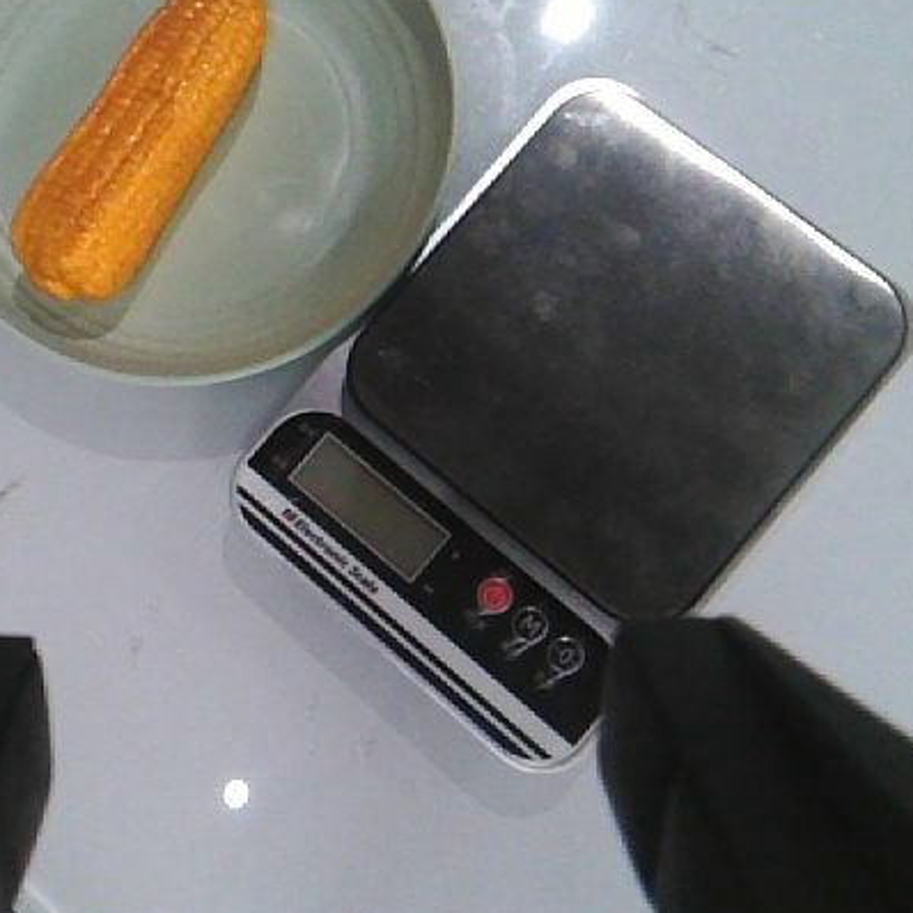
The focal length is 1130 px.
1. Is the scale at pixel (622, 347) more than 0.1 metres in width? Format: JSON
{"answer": true}
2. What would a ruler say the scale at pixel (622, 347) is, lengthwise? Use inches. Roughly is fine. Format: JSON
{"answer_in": 8}
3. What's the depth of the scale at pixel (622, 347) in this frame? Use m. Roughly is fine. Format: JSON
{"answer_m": 0.37}
